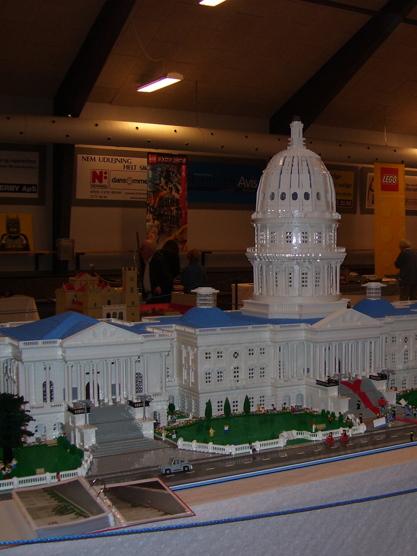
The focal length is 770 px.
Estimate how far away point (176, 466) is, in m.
2.837
